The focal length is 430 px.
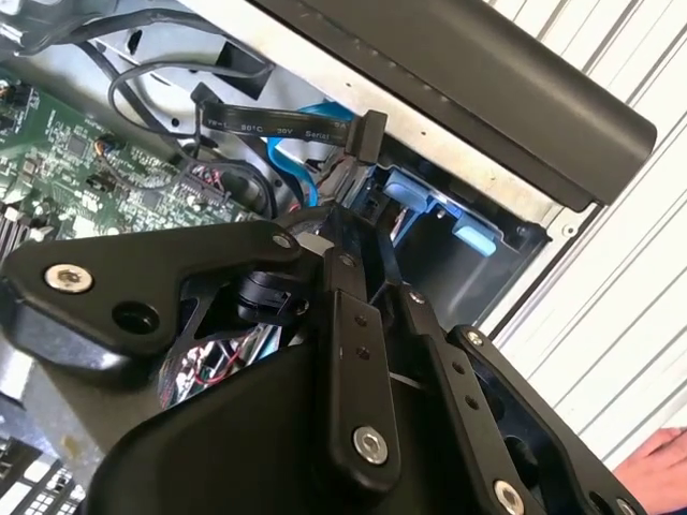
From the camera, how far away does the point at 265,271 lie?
10.5 centimetres

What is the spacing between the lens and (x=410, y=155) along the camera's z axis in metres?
0.15

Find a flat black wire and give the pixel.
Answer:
(267, 119)

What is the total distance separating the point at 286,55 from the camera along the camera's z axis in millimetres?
131

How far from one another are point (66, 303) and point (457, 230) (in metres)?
0.12

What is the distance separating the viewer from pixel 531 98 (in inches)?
5.27

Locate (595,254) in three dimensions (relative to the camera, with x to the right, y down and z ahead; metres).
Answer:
(0.192, -0.001, 0.319)

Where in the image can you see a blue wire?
[288, 161]

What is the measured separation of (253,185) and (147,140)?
80 millimetres

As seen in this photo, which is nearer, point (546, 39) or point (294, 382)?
point (294, 382)

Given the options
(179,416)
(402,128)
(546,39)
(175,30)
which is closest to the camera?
(179,416)

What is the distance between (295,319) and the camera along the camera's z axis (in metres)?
0.12

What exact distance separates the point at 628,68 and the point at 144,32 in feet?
0.95

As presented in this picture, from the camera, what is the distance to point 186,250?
0.298 ft

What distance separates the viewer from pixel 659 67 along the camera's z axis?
0.896ft

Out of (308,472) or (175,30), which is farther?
(175,30)

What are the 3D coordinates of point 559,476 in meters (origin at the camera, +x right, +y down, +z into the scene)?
(0.044, 0.045, 0.085)

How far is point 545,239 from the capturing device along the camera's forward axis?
0.15 meters

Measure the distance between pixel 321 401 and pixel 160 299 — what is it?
3.4cm
